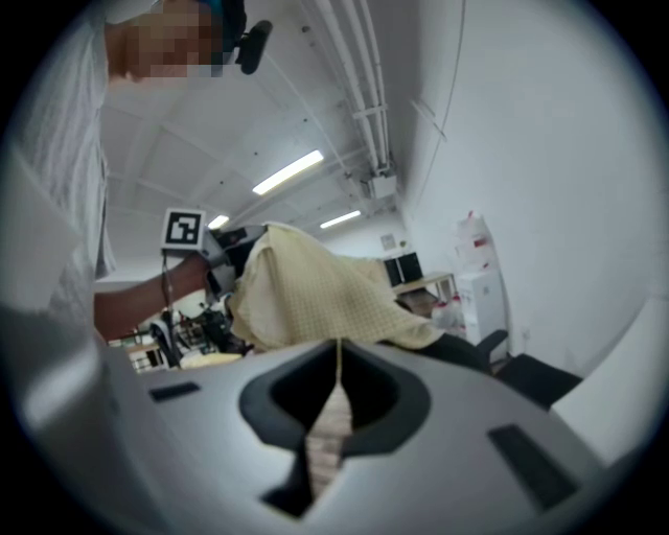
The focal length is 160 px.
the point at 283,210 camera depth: 4.44 m.
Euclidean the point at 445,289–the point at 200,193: 5.64 m.
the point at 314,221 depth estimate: 5.07 m.
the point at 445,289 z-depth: 2.72 m.
